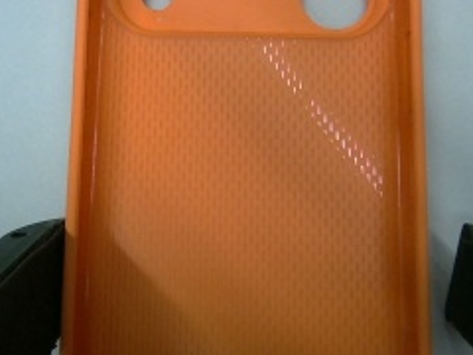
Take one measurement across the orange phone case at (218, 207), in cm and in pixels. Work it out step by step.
True span ≈ 7.0 cm
Edges: (67, 207), (426, 207)
Span in the image = 426 - 67 = 359 px
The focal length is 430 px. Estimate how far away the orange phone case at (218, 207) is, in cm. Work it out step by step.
Distance from the camera = focal length × true span / span in the image = 430 × 7.0 / 359 = 8.4 cm
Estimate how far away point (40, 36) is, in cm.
10.6
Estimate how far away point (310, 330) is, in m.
0.083
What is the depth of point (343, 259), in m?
0.085
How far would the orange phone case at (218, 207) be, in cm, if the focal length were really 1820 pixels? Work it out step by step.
Distance from the camera = focal length × true span / span in the image = 1820 × 7.0 / 359 = 35.5 cm
